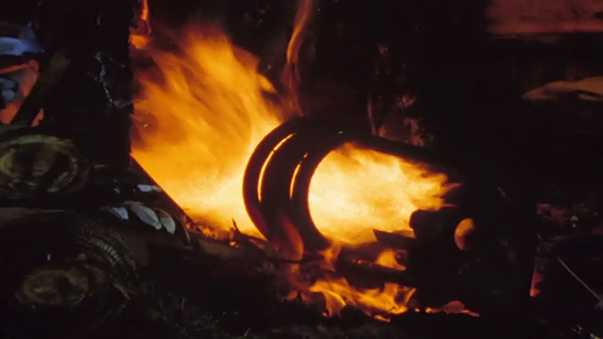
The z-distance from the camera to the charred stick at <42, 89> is 283cm.
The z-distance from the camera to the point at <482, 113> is 299cm.
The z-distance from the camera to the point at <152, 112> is 293cm.
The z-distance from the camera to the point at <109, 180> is 286cm.
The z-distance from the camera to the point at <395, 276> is 298cm.
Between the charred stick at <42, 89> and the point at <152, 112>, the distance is 34cm.
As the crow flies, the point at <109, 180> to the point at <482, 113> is 119cm.
